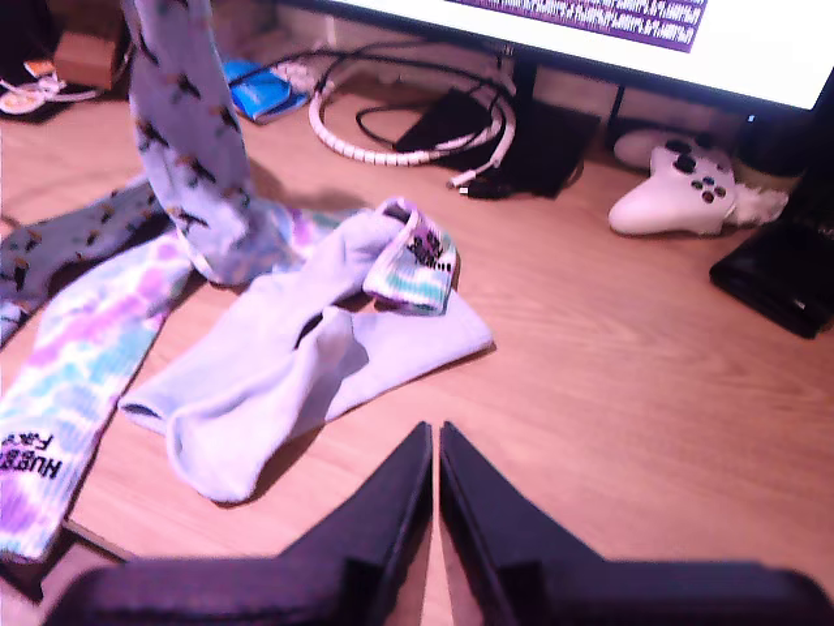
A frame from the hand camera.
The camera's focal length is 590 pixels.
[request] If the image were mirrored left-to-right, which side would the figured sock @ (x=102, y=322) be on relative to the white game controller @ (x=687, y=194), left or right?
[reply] right
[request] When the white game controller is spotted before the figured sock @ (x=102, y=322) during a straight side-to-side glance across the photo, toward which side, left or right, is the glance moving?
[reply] left
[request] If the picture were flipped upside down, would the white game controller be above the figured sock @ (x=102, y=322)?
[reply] no
